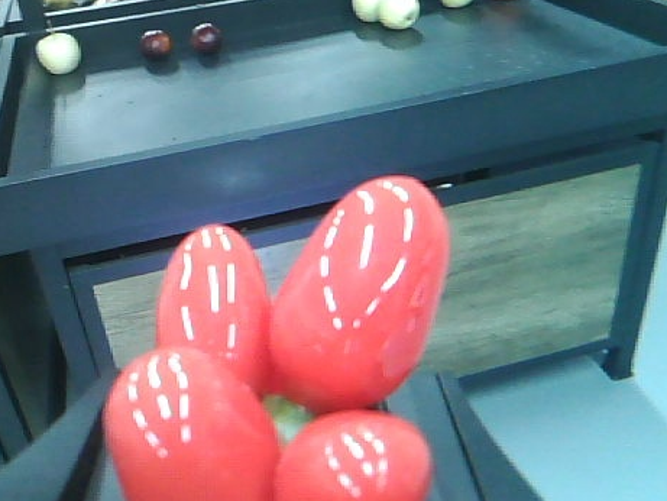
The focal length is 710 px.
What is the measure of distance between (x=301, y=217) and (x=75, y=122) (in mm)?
436

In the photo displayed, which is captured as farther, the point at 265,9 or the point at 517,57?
the point at 265,9

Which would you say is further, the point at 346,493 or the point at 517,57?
the point at 517,57

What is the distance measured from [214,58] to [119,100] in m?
0.249

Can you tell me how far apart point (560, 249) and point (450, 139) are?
0.406 m

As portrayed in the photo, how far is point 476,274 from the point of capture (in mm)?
1299

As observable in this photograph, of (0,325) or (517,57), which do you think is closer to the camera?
(0,325)

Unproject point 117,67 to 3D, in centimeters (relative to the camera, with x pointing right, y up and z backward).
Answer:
(-44.4, 37.7, -143.9)

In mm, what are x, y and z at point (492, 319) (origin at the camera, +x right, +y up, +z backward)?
(297, -129, -1370)

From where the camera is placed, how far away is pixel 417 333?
3.93 inches

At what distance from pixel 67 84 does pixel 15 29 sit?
0.272 metres

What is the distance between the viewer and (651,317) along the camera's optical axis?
171.9 cm

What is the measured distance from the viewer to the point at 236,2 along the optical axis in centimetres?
153.8

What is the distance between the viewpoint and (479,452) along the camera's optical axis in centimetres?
9.3

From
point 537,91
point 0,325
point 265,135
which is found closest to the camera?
point 265,135

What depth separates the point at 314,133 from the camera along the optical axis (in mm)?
969

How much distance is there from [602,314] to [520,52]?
537mm

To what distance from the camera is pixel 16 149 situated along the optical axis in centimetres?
103.7

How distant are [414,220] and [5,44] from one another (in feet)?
4.977

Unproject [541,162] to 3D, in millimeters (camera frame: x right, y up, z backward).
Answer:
(344, 146, -1217)

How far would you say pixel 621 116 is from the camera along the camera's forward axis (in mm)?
1112

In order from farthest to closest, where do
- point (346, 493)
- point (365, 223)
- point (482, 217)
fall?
point (482, 217)
point (365, 223)
point (346, 493)

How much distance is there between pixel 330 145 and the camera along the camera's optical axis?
987mm
